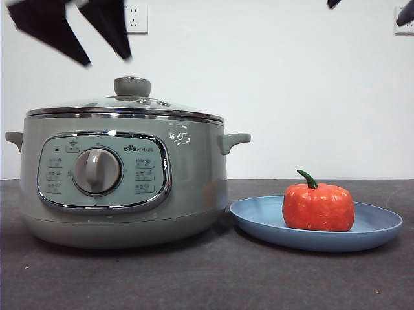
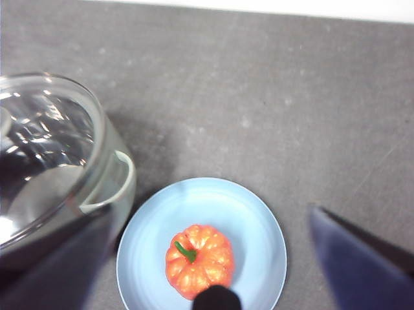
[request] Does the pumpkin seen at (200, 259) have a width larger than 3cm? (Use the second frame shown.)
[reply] Yes.
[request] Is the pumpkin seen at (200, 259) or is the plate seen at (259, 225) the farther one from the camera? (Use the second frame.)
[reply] The plate.
